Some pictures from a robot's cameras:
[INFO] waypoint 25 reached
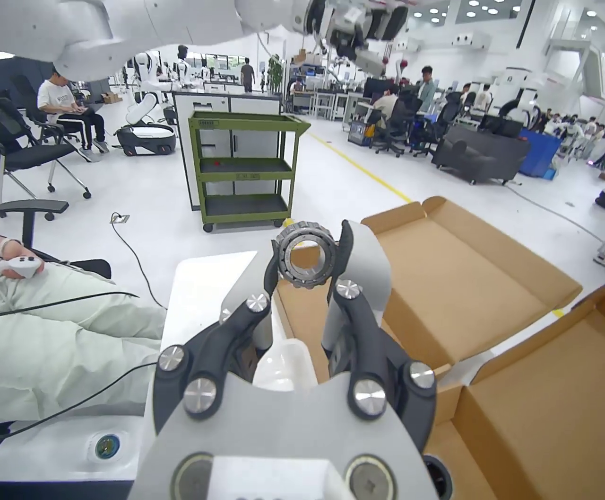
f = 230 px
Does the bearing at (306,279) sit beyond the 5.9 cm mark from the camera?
yes

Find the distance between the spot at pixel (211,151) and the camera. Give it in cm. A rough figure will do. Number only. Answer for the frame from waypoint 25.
164

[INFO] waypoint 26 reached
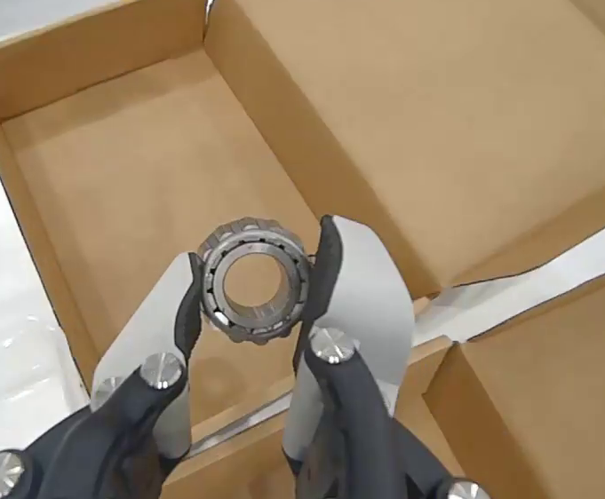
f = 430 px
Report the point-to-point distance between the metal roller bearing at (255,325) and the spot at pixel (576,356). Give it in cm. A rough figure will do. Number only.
20

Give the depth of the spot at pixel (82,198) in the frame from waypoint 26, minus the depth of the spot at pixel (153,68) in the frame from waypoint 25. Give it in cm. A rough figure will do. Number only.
-231

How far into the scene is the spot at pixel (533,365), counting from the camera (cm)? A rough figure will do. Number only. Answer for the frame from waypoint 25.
26

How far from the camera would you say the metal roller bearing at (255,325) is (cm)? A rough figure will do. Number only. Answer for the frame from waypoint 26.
13

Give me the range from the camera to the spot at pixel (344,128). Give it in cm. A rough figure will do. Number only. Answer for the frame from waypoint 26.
30

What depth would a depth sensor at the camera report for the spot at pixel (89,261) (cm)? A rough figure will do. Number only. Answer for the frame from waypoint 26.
30

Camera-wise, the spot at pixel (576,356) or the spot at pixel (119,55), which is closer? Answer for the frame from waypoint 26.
spot at pixel (576,356)

